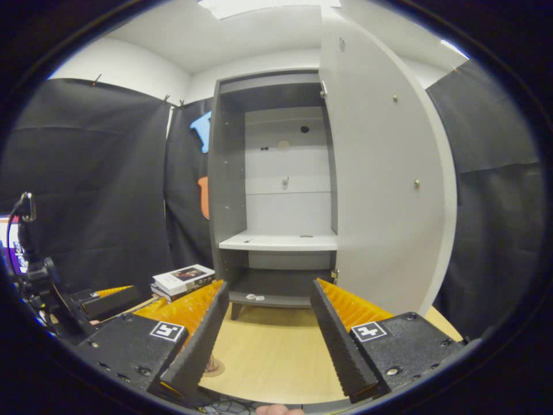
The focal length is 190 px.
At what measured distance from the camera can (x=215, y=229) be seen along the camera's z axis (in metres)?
0.489

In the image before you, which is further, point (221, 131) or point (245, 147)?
point (245, 147)

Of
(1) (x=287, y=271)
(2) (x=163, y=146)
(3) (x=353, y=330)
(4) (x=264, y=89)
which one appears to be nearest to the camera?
(3) (x=353, y=330)

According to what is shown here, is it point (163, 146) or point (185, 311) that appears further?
point (163, 146)

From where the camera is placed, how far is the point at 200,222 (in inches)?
39.08

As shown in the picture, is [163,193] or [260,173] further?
[163,193]

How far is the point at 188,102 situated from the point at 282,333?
169.3cm

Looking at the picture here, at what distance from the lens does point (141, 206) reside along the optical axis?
84.0cm

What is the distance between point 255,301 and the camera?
482mm

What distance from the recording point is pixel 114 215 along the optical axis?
2.240 ft

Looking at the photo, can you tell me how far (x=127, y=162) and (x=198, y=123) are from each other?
53.3 cm

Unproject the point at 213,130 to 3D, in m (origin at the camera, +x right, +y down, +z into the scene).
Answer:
(-0.185, -0.261, 0.484)

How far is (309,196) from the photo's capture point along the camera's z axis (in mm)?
679

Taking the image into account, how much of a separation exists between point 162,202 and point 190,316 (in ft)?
3.672

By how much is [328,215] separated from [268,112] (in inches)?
21.50

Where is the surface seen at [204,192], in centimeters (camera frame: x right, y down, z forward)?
(-40.8, -9.7, 99.7)

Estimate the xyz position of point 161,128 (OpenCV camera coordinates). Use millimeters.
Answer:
(-761, -607, 961)

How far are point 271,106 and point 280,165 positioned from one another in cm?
29.6

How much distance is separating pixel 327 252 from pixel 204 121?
1096mm

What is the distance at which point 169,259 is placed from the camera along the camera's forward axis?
98.5cm

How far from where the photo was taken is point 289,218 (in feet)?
2.274

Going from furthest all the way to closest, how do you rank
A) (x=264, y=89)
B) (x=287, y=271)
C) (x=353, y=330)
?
(x=287, y=271)
(x=264, y=89)
(x=353, y=330)

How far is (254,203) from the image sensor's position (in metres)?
0.713
